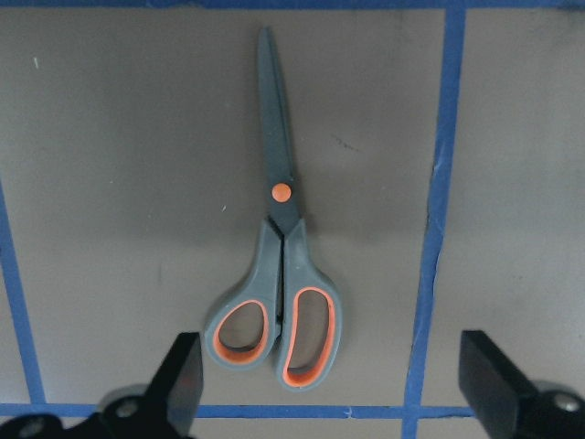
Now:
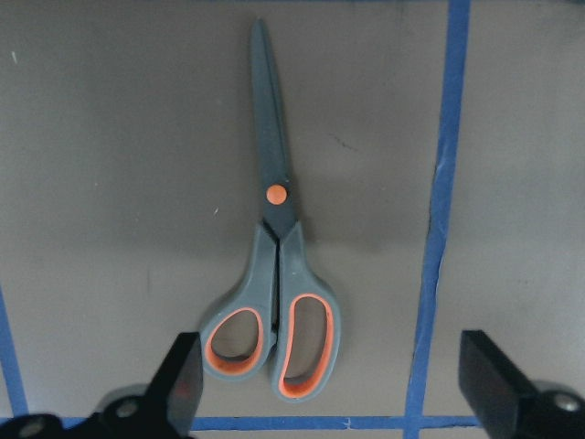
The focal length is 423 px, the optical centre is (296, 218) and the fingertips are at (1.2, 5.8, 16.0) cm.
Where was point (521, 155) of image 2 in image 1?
[515, 155]
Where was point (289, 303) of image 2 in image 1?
[293, 296]
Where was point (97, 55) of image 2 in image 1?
[114, 61]
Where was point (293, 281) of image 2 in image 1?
[297, 275]
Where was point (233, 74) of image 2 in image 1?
[241, 79]
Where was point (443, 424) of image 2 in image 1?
[441, 415]
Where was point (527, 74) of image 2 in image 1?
[521, 78]
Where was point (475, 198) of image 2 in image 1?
[471, 196]
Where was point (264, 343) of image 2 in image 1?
[269, 334]
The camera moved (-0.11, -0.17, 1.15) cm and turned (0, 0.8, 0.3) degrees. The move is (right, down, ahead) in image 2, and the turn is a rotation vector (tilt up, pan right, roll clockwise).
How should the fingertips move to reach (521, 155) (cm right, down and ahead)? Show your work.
Same point in image 1: (515, 155)
Lens distortion: small
With the camera's turn undone = (515, 155) rotated by (0, -0.8, -0.3) degrees = (507, 154)
Parallax in x = 507 − 521 = -14 px
Pixels from centre = 507 − 296 = 211 px
Depth = (focal length × move right − pixels from centre × move ahead) / parallax = (423 × (-0.11) − 211 × 1.15) / (-14) = (-46.53 − 242.65) / (-14) = -289.18 / (-14) = 20.7 cm
Right of the camera = (x − centre x) × depth / focal length = (521 − 296) × 20.7 / 423 = 11.0 cm
Down from the camera = (y − centre y) × depth / focal length = (155 − 218) × 20.7 / 423 = -3.1 cm
From the fingertips = (right, down, depth) − fingertips = (11.0, -3.1, 20.7) − (1.2, 5.8, 16.0) = (9.8, -8.9, 4.7) cm
Between the fingers? no
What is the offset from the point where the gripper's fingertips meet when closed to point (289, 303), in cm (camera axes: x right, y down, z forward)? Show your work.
Same point in image 1: (293, 296)
Lens distortion: small
With the camera's turn undone = (293, 296) rotated by (0, -0.8, -0.3) degrees = (288, 296)
Parallax in y = 296 − 303 = -7 px, too small to triangulate
Estimated depth ≈ 22.1 cm
Right of the camera = (x − centre x) × depth / focal length = (289 − 296) × 22.1 / 423 = -0.4 cm
Down from the camera = (y − centre y) × depth / focal length = (303 − 218) × 22.1 / 423 = 4.4 cm
From the fingertips = (right, down, depth) − fingertips = (-0.4, 4.4, 22.1) − (1.2, 5.8, 16.0) = (-1.6, -1.4, 6.1) cm
Between the fingers? no
